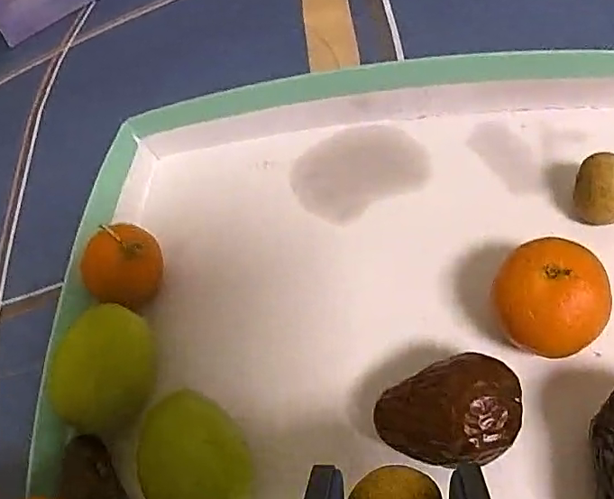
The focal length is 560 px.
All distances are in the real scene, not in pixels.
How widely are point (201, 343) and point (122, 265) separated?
45 millimetres

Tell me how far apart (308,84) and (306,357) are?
0.117 m

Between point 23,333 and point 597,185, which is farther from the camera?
point 23,333

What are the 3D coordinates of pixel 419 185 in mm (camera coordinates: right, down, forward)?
(45, -26, 219)

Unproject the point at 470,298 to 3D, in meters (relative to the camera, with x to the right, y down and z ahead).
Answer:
(0.057, 0.017, 0.188)

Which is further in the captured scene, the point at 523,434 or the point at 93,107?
the point at 93,107

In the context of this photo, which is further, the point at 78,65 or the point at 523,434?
the point at 78,65

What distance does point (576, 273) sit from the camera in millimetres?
148

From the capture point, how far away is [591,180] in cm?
17.7

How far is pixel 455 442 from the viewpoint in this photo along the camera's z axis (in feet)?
0.464

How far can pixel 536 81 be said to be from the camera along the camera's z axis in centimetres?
21.1

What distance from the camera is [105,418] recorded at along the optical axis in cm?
18.7

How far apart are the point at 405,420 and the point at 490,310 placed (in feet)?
0.178

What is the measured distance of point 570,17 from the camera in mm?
243

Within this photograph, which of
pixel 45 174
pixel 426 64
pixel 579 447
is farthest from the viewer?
pixel 45 174

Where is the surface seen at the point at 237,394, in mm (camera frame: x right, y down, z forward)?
(-26, 53, 198)

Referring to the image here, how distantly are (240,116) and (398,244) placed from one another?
10.0cm

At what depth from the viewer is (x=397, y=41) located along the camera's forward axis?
0.264 meters

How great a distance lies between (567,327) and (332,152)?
131 millimetres

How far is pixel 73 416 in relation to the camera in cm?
18.4

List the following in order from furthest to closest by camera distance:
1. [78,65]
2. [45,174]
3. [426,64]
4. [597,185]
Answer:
[78,65], [45,174], [426,64], [597,185]

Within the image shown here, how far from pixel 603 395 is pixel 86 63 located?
0.378 metres

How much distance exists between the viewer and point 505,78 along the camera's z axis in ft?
0.701
